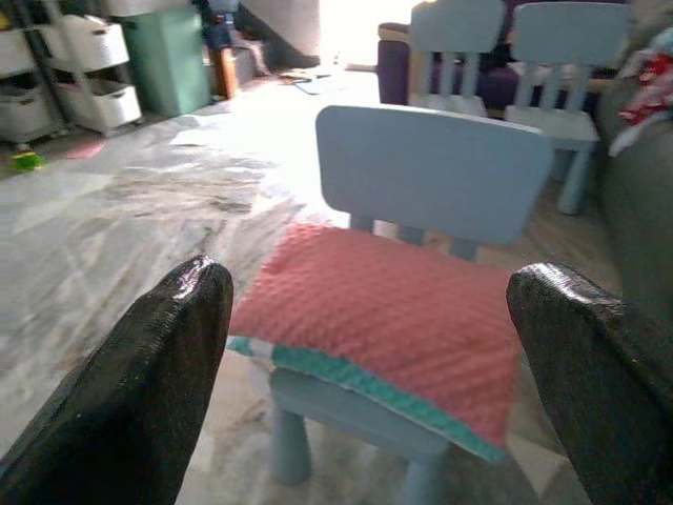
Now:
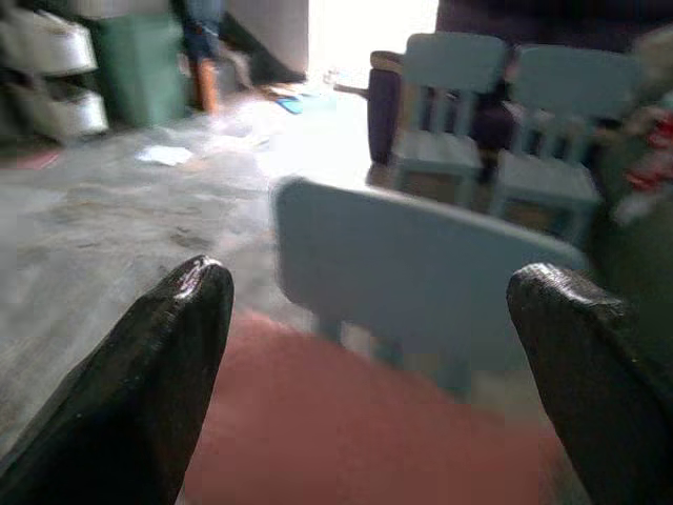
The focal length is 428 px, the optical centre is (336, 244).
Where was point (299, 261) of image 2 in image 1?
[337, 171]
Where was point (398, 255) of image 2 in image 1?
[413, 153]
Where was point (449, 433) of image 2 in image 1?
[459, 276]
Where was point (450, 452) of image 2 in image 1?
[460, 286]
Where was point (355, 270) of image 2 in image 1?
[382, 172]
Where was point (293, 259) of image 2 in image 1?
[333, 170]
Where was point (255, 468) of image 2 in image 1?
[319, 305]
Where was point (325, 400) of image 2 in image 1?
[365, 262]
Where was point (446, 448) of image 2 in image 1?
[457, 284]
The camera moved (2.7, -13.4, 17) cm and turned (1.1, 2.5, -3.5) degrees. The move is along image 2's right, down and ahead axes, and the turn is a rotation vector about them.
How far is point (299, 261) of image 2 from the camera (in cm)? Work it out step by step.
In image 1: (337, 171)
Lens distortion: small
Without the rotation = (337, 171) rotated by (-1.1, -2.5, 3.5) degrees = (323, 179)
Shift in y = 179 - 261 = -82 px
Pixels from centre = 179 - 244 = -65 px
Depth = (focal length * move down - pixels from centre * move ahead) / shift = (428 * (-13.4) - (-65) * 17) / (-82) = (-5735.2 - (-1105)) / (-82) = -4630.2 / (-82) = 56.5 cm
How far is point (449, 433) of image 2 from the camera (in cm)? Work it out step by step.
In image 1: (459, 276)
Lens distortion: small
Without the rotation = (459, 276) rotated by (-1.1, -2.5, 3.5) degrees = (437, 291)
Shift in y = 291 - 433 = -142 px
Pixels from centre = 291 - 244 = 47 px
Depth = (focal length * move down - pixels from centre * move ahead) / shift = (428 * (-13.4) - 47 * 17) / (-142) = (-5735.2 - 799) / (-142) = -6534.2 / (-142) = 46.0 cm
